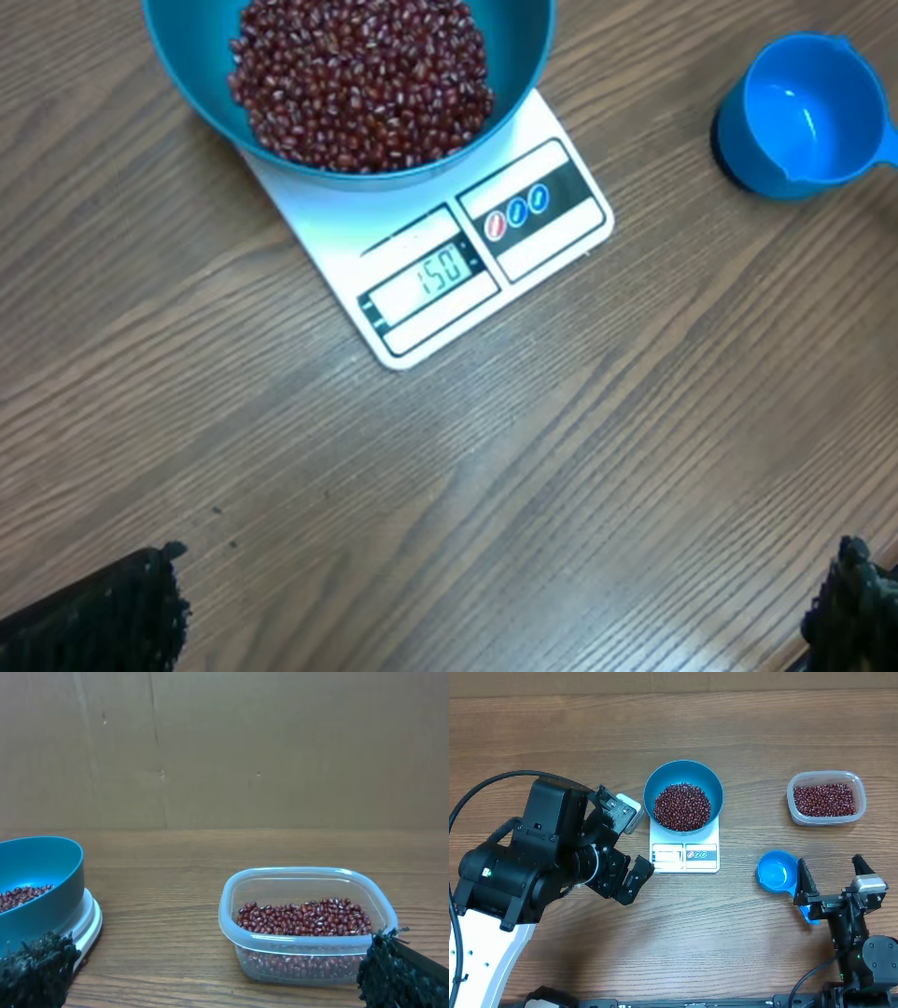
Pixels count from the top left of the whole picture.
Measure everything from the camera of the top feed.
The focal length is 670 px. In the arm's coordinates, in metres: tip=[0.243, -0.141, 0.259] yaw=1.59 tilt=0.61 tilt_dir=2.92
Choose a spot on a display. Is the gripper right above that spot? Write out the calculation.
Display: at (421, 282)
Where the gripper would land: (422, 481)
Error right in the image ≈ -0.004 m
Error up in the image ≈ 0.104 m
Image right, in the arm's axes = (cos(yaw), sin(yaw)) = (cos(1.59), sin(1.59)) = (-0.019, 1.000)
Image up, in the arm's axes = (-sin(yaw), cos(yaw)) = (-1.000, -0.019)
Move = error right × image right + error up × image up = -0.004 × (-0.019, 1.000) + 0.104 × (-1.000, -0.019) = (-0.104, -0.006) m
New position = tip + move = (0.243, -0.141) + (-0.104, -0.006) = (0.139, -0.147) m
Distance to move = √((-0.104)² + (-0.006)²) = 0.104 m
Lined up (within 0.02 m)? 0.104 ≥ 0.02, so no
